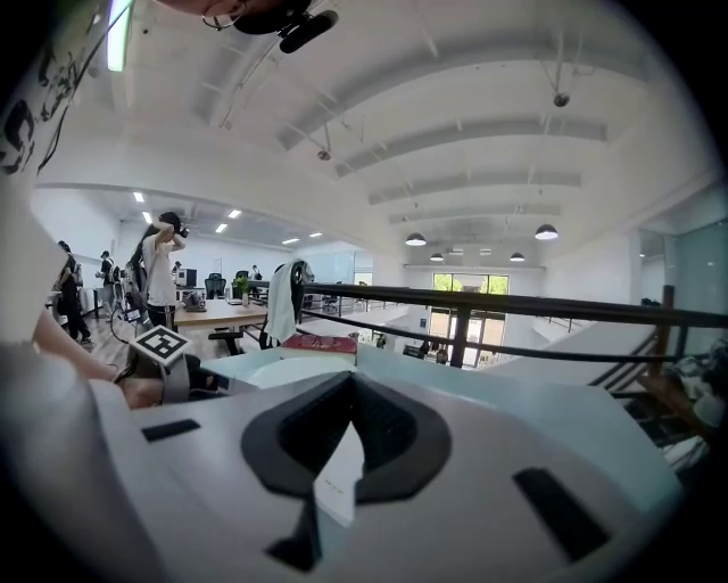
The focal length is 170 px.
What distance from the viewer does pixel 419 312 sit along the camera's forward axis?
8.031 meters

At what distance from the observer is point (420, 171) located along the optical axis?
3.536 meters

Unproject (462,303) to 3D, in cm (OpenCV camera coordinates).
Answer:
(46.8, 6.1, 69.7)

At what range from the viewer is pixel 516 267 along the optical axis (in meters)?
5.052

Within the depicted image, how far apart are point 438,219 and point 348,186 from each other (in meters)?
2.995

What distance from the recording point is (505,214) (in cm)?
389.5

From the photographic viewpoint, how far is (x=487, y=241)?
18.020 feet

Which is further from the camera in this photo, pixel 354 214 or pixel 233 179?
pixel 354 214

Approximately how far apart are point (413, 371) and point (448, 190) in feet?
15.481

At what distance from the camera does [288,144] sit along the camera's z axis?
2581 millimetres

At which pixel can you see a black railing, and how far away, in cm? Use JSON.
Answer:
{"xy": [511, 304], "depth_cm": 57.4}

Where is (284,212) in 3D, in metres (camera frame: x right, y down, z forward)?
(-1.442, -1.543, 3.123)

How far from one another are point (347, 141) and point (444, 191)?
2.660 metres

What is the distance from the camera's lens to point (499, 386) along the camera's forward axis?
426mm

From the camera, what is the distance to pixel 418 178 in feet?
12.521

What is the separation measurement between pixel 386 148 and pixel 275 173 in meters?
2.301

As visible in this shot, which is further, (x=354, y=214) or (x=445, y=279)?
(x=445, y=279)

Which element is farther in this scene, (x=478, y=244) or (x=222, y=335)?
(x=478, y=244)
